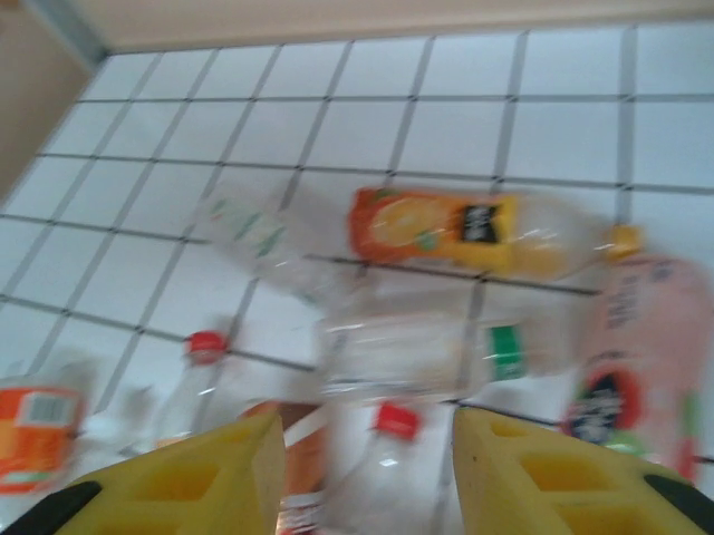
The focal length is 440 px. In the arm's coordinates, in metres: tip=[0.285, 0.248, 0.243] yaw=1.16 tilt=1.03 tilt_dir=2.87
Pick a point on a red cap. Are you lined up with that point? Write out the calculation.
Red cap: pixel (397, 420)
Going straight down, the gripper lands at: (452, 503)
Gap right in the image ≈ -0.025 m
Gap up in the image ≈ 0.046 m
Image right, in the arm's axes = (cos(yaw), sin(yaw)) = (cos(1.16), sin(1.16)) = (0.399, 0.917)
Image up, in the arm's axes = (-sin(yaw), cos(yaw)) = (-0.917, 0.399)
Move = gap right · image right + gap up · image up = -0.025 · (0.399, 0.917) + 0.046 · (-0.917, 0.399) = (-0.052, -0.005) m
Goal = tip + move = (0.285, 0.248) + (-0.052, -0.005) = (0.233, 0.243) m
Length of the move = √((-0.052)² + (-0.005)²) = 0.052 m
Lined up (within 0.02 m)? 0.052 ≥ 0.02, so no
